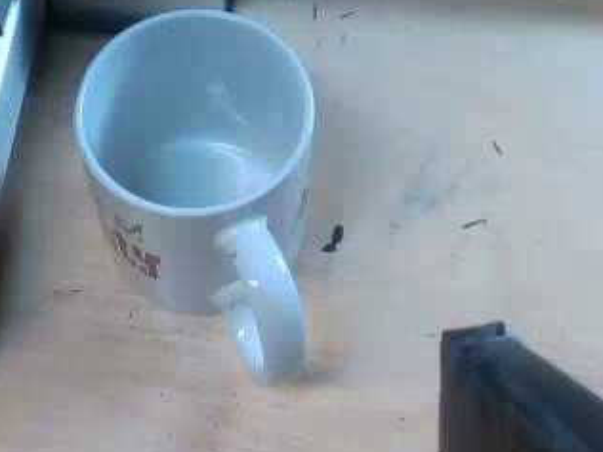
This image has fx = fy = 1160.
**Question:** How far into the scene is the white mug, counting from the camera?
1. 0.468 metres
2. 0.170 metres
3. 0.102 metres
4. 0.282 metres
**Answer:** 1.

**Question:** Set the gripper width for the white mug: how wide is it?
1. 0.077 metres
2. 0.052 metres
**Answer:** 1.

